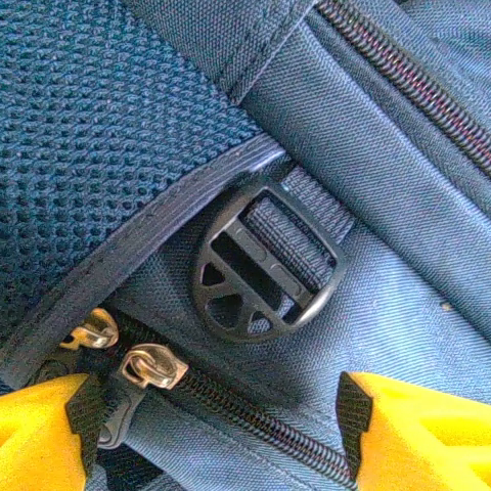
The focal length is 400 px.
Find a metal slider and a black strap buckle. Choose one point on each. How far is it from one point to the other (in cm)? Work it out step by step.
Metal slider: at (149, 366), depth ≈ 9.1 cm
Black strap buckle: at (265, 271), depth ≈ 9.2 cm
Offset in the image plane ≈ 3.4 cm
Depth offset = 9.2 - 9.1 = 0.1 cm
Total distance = sqrt(offset in the image plane^2 + depth offset^2) = sqrt(3.4^2 + 0.1^2) = 3.4 cm
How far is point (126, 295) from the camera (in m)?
0.092
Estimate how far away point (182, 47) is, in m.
0.096
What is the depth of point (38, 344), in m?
0.086
